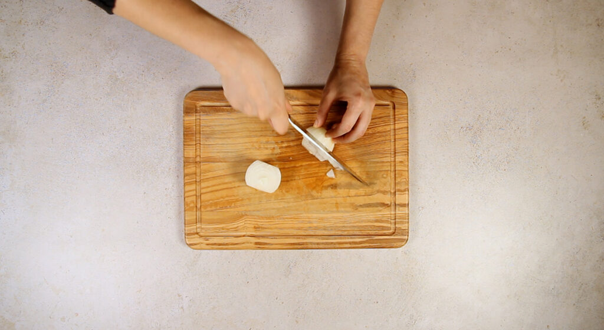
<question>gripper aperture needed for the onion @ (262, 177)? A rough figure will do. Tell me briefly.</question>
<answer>roughly 6 cm</answer>
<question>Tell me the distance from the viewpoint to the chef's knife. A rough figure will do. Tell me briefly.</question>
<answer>Estimated at 74 cm.</answer>
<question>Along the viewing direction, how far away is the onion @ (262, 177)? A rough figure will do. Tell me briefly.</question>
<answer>Somewhere near 75 cm.</answer>
